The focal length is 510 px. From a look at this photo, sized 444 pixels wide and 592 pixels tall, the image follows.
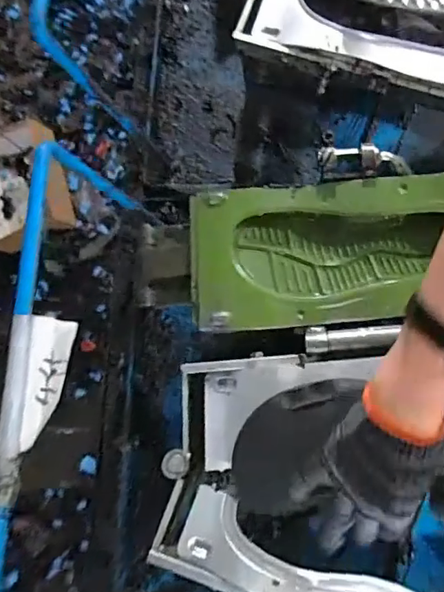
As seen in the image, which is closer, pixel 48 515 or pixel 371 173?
pixel 371 173

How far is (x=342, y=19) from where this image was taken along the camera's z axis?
0.768 meters

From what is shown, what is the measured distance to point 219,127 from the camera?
0.811 m

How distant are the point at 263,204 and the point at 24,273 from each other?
273mm

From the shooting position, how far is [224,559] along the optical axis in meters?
0.601

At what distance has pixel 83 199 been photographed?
5.330 feet

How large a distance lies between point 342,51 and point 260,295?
32.9cm

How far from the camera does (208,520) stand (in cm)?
61.4

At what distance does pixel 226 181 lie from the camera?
2.589 feet

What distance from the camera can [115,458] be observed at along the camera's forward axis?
31.60 inches

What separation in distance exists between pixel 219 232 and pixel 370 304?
199 mm

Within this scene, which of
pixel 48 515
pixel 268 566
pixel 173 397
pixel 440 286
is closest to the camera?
pixel 440 286

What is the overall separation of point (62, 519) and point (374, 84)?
134.2cm

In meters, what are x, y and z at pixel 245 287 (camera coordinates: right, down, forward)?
(0.031, -0.015, 0.603)

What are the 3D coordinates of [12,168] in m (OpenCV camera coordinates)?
(-0.626, -0.416, 1.691)

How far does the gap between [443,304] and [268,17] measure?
1.569 ft

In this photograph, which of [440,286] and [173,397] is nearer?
[440,286]

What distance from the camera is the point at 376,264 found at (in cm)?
61.3

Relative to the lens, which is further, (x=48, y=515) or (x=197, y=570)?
(x=48, y=515)

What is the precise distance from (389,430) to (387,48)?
0.464 meters

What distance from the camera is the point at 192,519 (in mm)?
619

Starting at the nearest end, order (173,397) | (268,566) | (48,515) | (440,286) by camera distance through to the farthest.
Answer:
(440,286) → (268,566) → (173,397) → (48,515)

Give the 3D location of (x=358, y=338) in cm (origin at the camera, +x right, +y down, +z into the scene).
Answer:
(15.6, 4.5, 56.9)
